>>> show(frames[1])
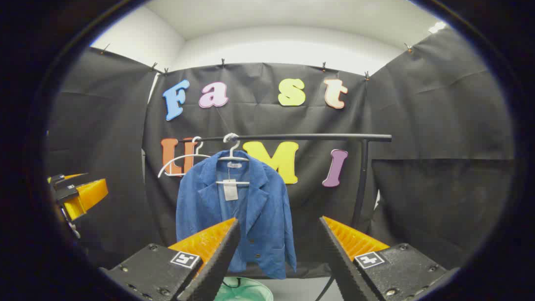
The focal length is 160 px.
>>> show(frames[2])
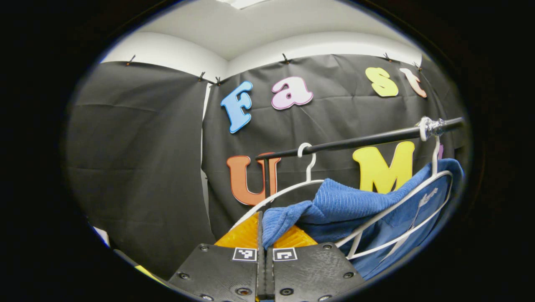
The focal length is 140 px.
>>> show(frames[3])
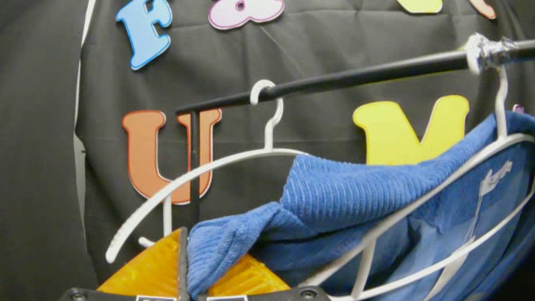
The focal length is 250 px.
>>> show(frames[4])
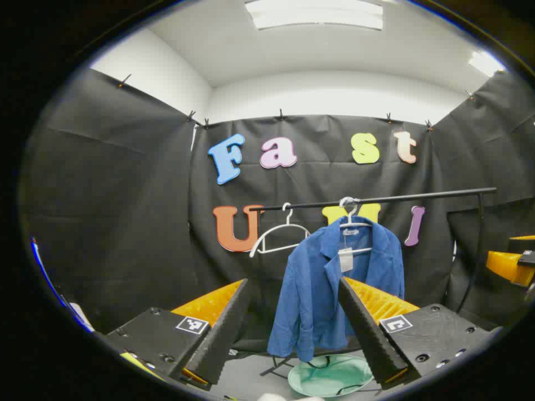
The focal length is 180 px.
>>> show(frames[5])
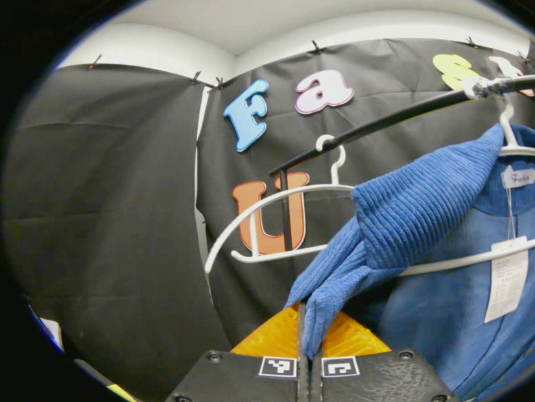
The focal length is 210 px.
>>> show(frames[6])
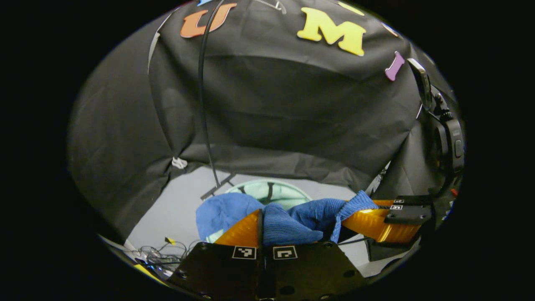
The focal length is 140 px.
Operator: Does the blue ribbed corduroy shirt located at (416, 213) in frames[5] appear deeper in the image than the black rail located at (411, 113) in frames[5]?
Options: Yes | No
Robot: No
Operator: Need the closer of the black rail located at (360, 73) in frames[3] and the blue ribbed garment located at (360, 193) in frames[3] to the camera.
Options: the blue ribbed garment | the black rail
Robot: the blue ribbed garment
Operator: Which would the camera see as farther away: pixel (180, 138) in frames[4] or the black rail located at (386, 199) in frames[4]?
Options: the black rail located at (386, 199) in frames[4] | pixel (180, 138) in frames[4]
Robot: pixel (180, 138) in frames[4]
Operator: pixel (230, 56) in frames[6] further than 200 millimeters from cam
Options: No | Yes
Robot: Yes
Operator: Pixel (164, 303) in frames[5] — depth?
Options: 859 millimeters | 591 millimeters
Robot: 591 millimeters
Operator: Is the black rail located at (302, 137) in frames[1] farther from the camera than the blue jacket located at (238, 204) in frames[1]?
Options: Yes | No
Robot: No
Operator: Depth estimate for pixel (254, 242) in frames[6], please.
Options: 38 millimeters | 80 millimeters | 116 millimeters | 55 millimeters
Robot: 80 millimeters
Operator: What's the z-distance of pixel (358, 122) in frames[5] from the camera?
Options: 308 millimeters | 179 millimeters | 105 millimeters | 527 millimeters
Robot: 527 millimeters
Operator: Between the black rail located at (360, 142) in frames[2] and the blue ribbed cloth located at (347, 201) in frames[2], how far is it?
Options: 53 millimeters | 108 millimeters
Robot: 108 millimeters
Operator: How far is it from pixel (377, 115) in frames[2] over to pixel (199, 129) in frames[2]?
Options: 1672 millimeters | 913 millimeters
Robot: 913 millimeters
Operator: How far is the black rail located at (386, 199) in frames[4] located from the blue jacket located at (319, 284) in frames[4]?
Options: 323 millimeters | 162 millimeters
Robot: 323 millimeters
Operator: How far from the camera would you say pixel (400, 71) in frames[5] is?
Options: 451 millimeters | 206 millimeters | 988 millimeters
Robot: 451 millimeters
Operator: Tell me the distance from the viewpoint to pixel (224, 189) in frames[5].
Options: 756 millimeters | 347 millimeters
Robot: 756 millimeters
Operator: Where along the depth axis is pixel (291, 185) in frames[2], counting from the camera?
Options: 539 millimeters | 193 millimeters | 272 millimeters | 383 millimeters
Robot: 539 millimeters
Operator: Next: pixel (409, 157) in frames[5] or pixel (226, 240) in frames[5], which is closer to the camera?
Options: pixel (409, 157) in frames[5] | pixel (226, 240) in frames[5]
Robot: pixel (409, 157) in frames[5]
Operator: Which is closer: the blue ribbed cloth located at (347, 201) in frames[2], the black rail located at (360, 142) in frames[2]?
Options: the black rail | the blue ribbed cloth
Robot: the blue ribbed cloth
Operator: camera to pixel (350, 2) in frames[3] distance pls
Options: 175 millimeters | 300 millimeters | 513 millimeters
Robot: 513 millimeters
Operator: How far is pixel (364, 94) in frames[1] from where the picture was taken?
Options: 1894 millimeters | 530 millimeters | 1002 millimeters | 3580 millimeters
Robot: 1002 millimeters
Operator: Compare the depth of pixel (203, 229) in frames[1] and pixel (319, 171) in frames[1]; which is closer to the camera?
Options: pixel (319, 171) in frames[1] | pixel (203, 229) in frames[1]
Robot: pixel (203, 229) in frames[1]
